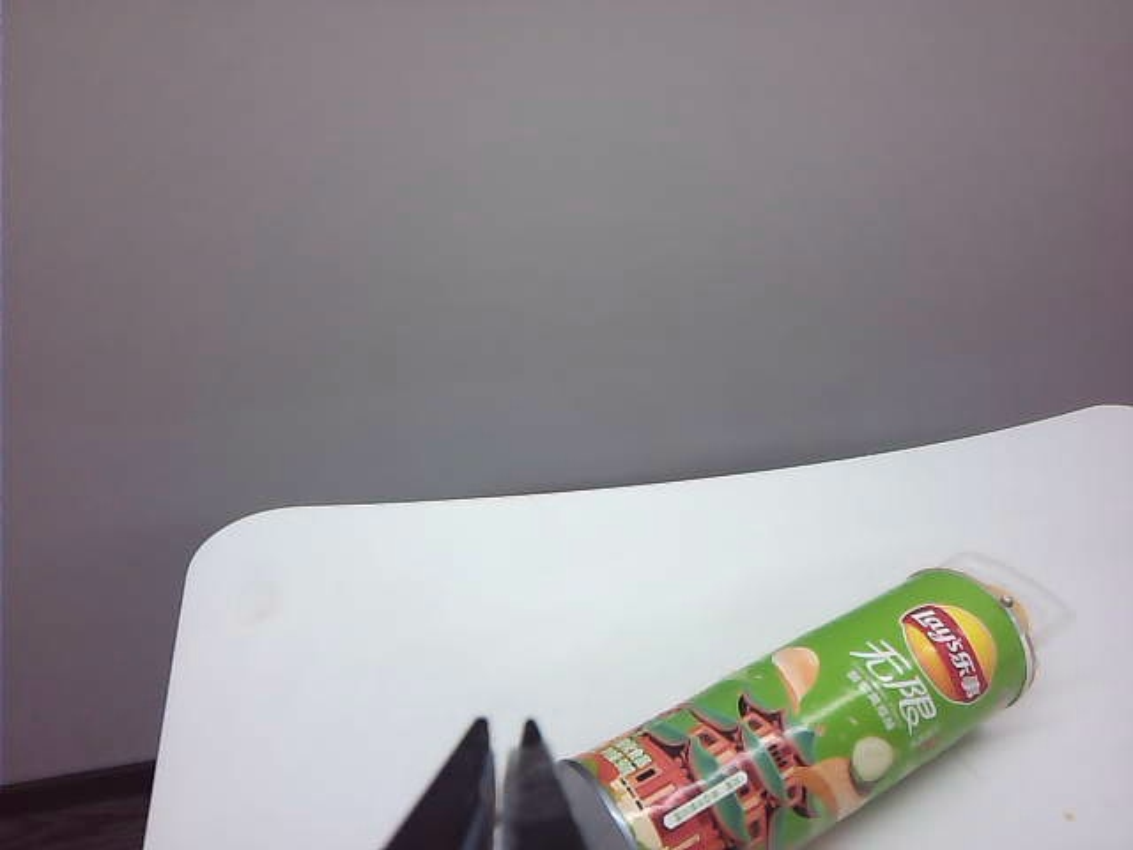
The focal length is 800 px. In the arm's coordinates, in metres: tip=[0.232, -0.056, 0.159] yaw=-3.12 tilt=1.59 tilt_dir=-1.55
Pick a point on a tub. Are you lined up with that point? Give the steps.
Tub: pixel (832, 710)
Where the gripper would land if lowered vertically: below the picture
Error right in the picture ≈ 0.100 m
Error up in the picture ≈ 0.146 m
Picture right, in the arm's axes = (cos(yaw), sin(yaw)) = (cos(-3.12), sin(-3.12)) = (-1.000, -0.022)
Picture up, in the arm's axes = (-sin(yaw), cos(yaw)) = (0.022, -1.000)
Move = error right × picture right + error up × picture up = 0.100 × (-1.000, -0.022) + 0.146 × (0.022, -1.000) = (-0.097, -0.148) m
Goal = tip + move = (0.232, -0.056) + (-0.097, -0.148) = (0.135, -0.204) m
Length of the move = √((-0.097)² + (-0.148)²) = 0.177 m
Lined up (within 0.02 m)? 0.177 ≥ 0.02, so no
